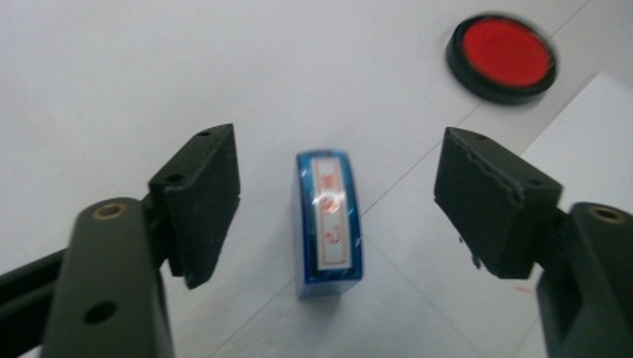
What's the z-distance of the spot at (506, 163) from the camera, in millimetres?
85 millimetres
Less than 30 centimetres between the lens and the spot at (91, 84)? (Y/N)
Y
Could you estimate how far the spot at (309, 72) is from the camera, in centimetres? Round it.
20 centimetres
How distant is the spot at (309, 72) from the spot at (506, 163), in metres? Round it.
0.14 metres
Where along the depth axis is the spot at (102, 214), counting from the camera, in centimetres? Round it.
7 centimetres
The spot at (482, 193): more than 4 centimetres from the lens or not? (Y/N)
Y
